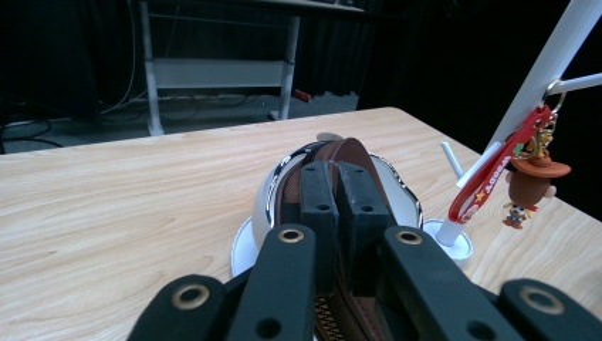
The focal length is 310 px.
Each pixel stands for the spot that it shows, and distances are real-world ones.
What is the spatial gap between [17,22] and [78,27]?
0.939 ft

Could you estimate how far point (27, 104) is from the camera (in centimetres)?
149.0

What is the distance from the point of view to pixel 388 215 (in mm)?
78

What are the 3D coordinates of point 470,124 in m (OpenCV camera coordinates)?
(0.665, -0.178, 1.190)

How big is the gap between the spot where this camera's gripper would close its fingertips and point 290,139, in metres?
0.387

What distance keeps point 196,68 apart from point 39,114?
841 mm

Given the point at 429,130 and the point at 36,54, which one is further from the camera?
the point at 36,54

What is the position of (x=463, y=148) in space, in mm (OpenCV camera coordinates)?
(306, -40, 572)

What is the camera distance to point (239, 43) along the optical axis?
1.656 metres

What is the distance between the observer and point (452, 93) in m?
1.257

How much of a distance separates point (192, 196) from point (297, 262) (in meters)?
0.311

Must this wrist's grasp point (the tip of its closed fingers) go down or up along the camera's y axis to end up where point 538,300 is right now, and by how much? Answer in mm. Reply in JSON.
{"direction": "down", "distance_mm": 17}

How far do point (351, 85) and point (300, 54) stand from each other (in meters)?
0.625

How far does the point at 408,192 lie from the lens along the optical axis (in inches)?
10.40

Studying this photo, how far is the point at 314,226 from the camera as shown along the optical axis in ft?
0.261

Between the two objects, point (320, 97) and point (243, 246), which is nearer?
point (243, 246)

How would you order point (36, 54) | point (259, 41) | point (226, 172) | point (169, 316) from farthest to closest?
point (259, 41), point (36, 54), point (226, 172), point (169, 316)

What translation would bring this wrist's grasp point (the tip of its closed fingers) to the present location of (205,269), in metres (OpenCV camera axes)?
(-0.095, 0.082, 0.161)

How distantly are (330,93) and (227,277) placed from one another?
7.755ft

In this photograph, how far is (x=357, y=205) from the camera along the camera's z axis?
0.082 metres

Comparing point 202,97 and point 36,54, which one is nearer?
point 36,54

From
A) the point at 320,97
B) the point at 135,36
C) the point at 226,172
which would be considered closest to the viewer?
the point at 226,172

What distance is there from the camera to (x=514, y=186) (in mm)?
266

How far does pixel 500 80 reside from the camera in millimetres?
1078

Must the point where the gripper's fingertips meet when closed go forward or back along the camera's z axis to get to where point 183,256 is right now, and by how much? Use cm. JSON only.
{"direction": "forward", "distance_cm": 16.9}

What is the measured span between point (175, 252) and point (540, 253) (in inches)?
16.18

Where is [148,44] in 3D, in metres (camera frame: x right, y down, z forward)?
(-0.684, -0.567, 1.381)
